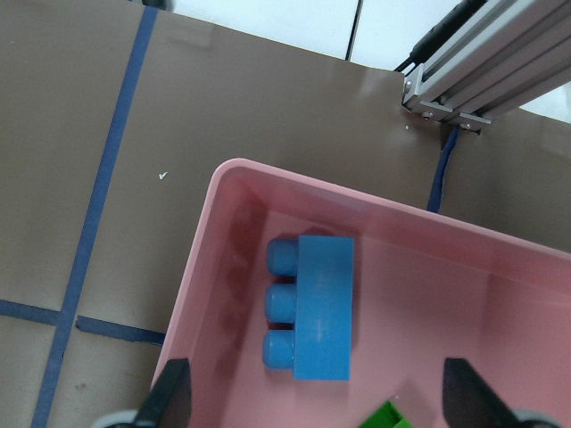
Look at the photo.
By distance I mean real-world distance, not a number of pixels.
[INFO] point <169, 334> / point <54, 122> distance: 0.197 m
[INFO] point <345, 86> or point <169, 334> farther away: Point <345, 86>
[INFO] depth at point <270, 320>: 0.281 m
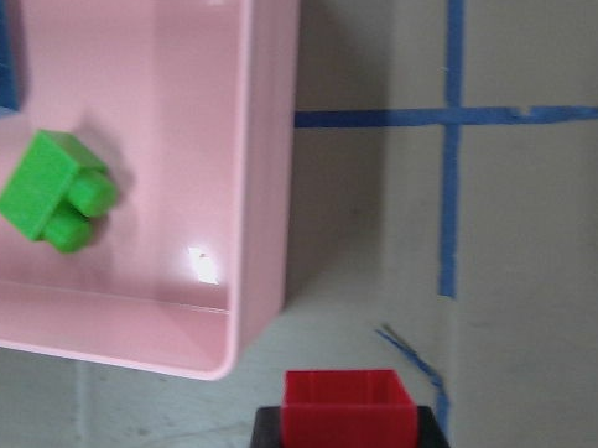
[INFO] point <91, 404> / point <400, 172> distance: 0.267 m
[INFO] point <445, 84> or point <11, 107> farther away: Point <11, 107>
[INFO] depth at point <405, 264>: 0.341 m
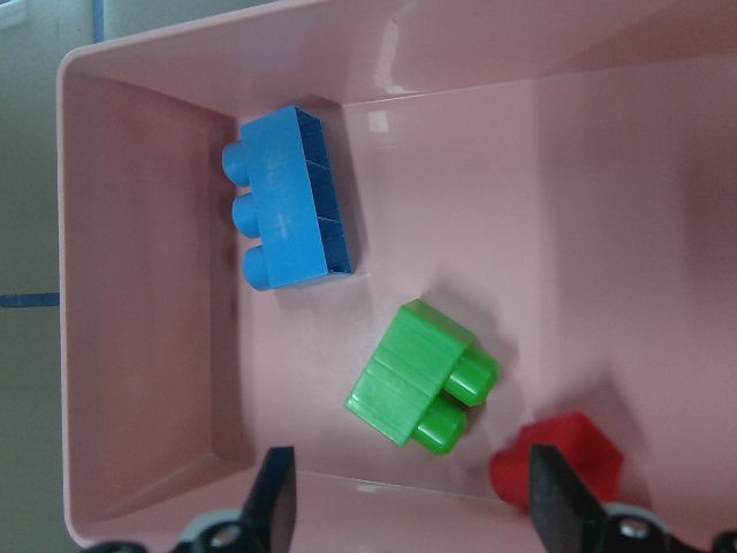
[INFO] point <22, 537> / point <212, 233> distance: 0.311 m
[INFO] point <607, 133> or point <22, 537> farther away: Point <22, 537>
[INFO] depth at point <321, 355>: 0.323 m
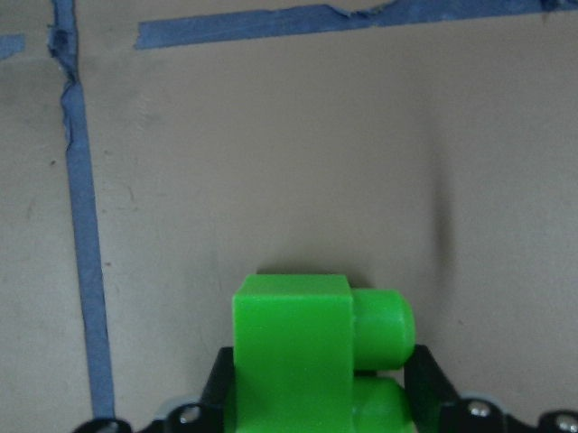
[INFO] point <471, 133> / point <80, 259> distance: 0.160 m
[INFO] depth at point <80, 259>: 0.171 m
